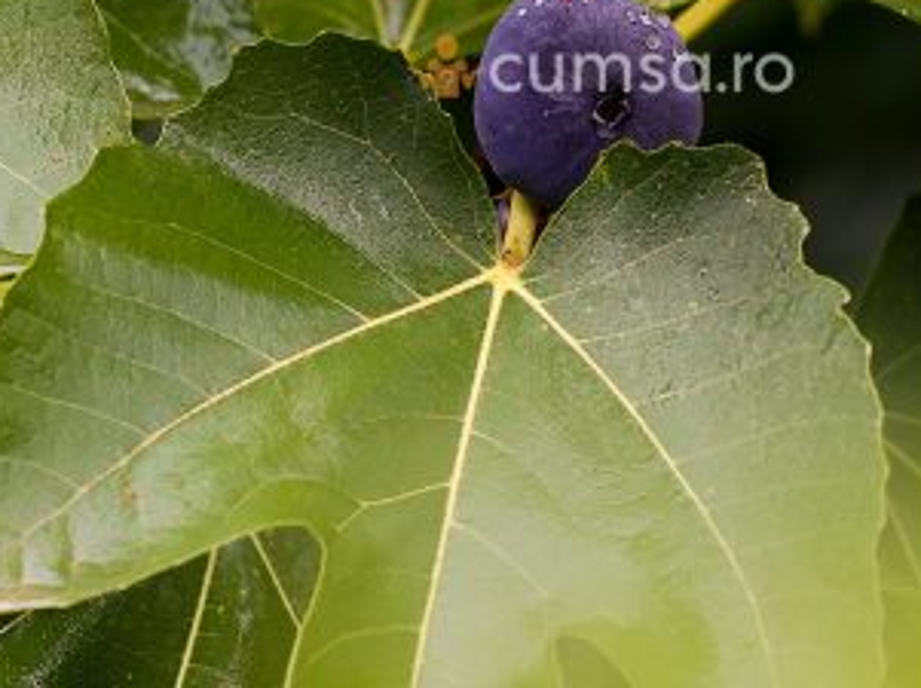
The vector from the point at (328, 334) to the ripe fig at pixel (579, 84) has a length of 2.7 inches.
Relative to the camera, the ripe fig at pixel (579, 84) sits at a depth of 26.6 inches.
The scene depth at the point at (328, 334) is 25.5 inches.
